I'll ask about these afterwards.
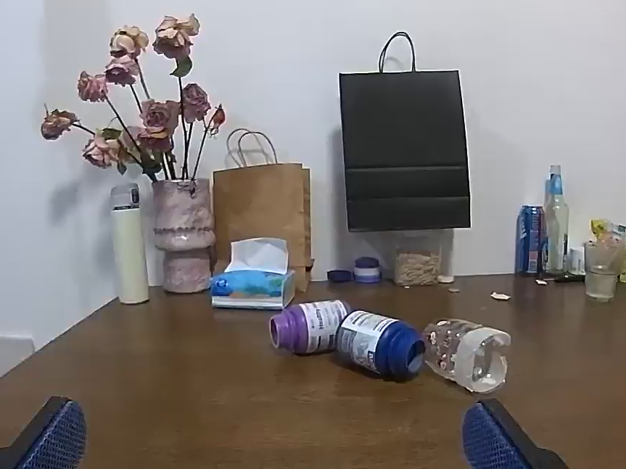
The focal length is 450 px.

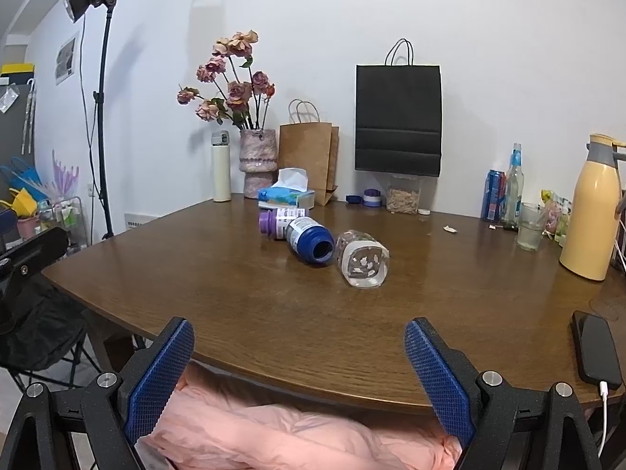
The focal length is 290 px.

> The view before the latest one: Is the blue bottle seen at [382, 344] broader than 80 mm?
No
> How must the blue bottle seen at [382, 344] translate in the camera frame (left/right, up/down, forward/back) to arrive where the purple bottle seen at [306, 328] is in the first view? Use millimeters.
left: 76, up: 9, forward: 82
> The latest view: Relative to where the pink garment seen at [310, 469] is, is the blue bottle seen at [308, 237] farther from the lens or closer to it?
farther
